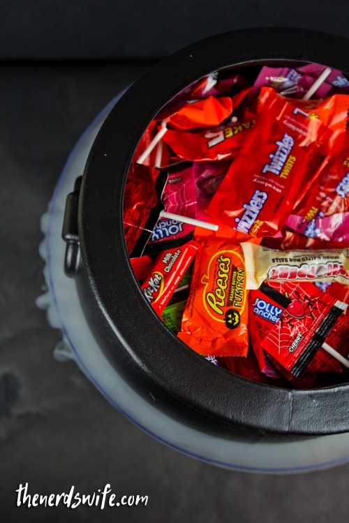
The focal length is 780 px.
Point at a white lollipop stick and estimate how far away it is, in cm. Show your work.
Position in the image: (188, 220)
Opposite edges: (160, 213), (218, 227)
Apparent size = √((218 - 160)² + (227 - 213)²) = 60 px
Actual size ≈ 4.3 cm
Depth = focal length · actual size / apparent size = 780 · 4.3 / 60 = 55.9 cm
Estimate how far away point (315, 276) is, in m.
0.582
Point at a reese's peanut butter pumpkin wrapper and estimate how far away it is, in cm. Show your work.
Position in the image: (217, 297)
Opposite edges: (216, 354), (220, 227)
Apparent size = √((220 - 216)² + (354 - 227)²) = 127 px
Actual size ≈ 9.2 cm
Depth = focal length · actual size / apparent size = 780 · 9.2 / 127 = 56.5 cm
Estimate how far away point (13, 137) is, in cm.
72.8
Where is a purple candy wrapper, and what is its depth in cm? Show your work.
Position in the image: (176, 205)
Opposite edges: (167, 239), (190, 165)
Apparent size = √((190 - 167)² + (239 - 165)²) = 77 px
Actual size ≈ 5.7 cm
Depth = focal length · actual size / apparent size = 780 · 5.7 / 77 = 57.7 cm
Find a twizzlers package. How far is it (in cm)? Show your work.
Position in the image: (271, 169)
Opposite edges: (237, 229), (304, 109)
Apparent size = √((304 - 237)² + (229 - 109)²) = 137 px
Actual size ≈ 10.4 cm
Depth = focal length · actual size / apparent size = 780 · 10.4 / 137 = 59.2 cm
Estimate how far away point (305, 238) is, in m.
0.613
